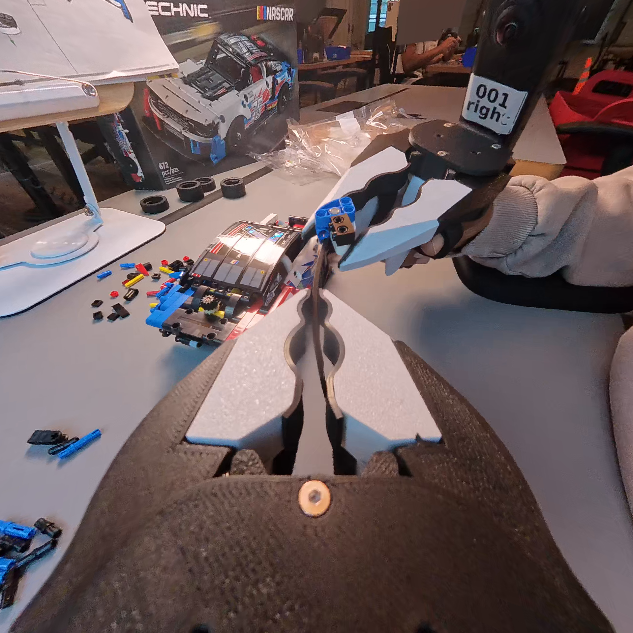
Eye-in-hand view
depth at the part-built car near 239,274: 22.8 centimetres
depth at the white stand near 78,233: 37.7 centimetres
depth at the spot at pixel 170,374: 23.1 centimetres
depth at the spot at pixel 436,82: 221.4 centimetres
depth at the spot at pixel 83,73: 29.1 centimetres
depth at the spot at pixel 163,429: 6.6 centimetres
